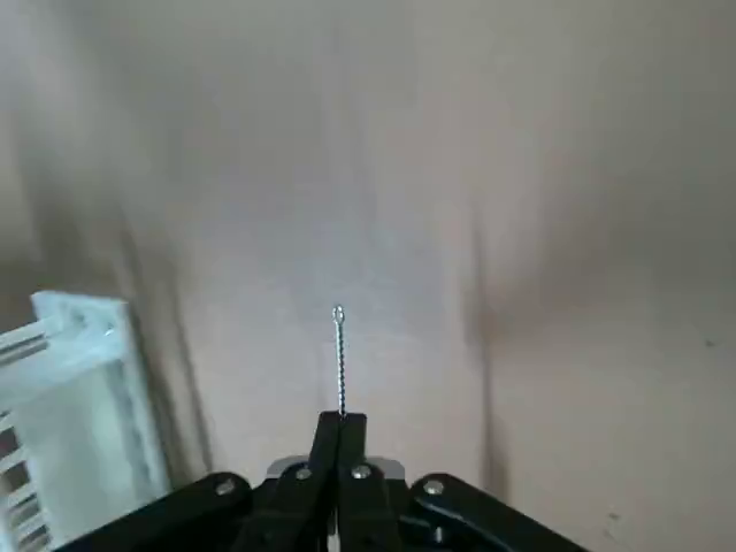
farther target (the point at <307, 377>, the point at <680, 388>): the point at <307, 377>
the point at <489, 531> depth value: 87 millimetres
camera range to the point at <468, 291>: 175 millimetres
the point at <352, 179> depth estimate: 185 millimetres
